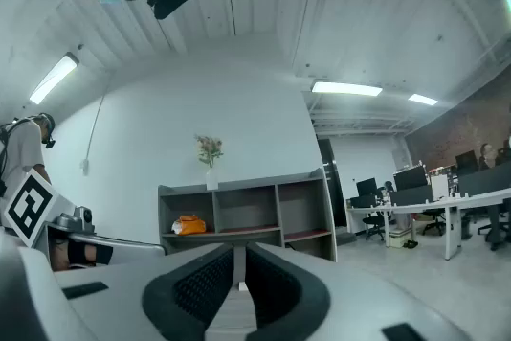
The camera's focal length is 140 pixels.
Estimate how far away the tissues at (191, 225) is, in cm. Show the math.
Real size ≈ 16.7 cm
Edge pixels: (172, 225), (205, 225)
Apparent size = 205 - 172 = 33 px
Depth = focal length × real size / apparent size = 140 × 16.7 / 33 = 70.8 cm
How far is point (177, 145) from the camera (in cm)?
91.9
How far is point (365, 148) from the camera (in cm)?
349.6
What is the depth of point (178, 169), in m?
0.88
